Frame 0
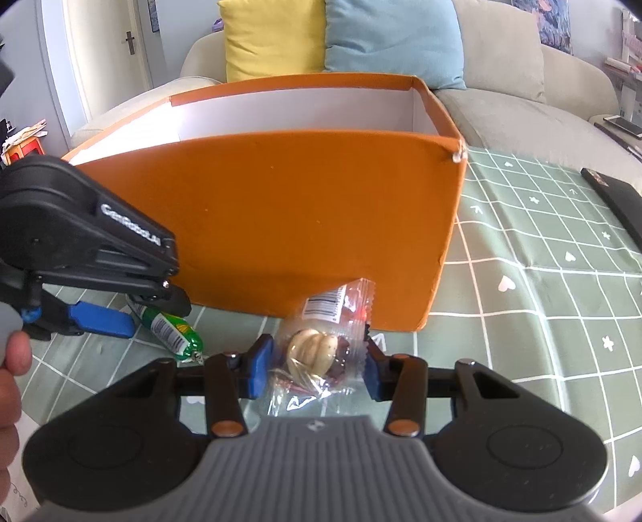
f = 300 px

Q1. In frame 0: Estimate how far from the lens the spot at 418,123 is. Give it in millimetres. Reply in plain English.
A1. From the lens, the spot at 418,123 is about 229 mm away.

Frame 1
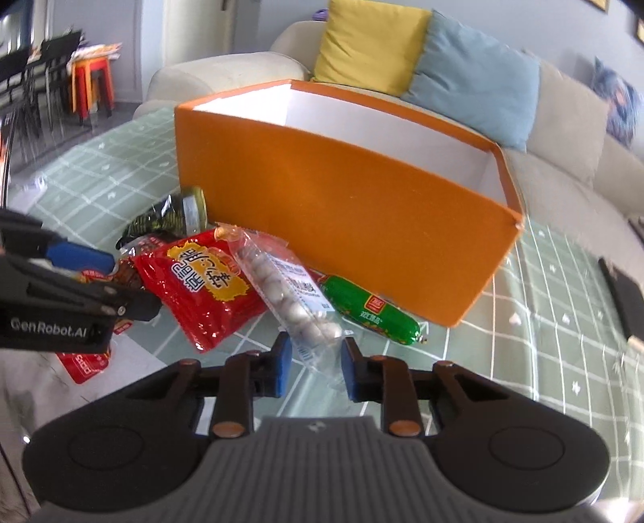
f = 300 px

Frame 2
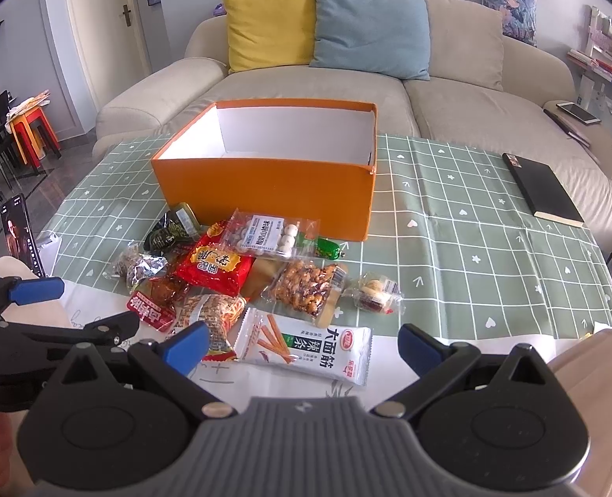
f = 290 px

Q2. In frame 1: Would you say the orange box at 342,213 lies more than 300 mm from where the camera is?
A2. No.

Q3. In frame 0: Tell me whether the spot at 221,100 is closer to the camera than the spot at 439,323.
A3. No.

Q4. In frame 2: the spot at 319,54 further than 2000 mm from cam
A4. No.

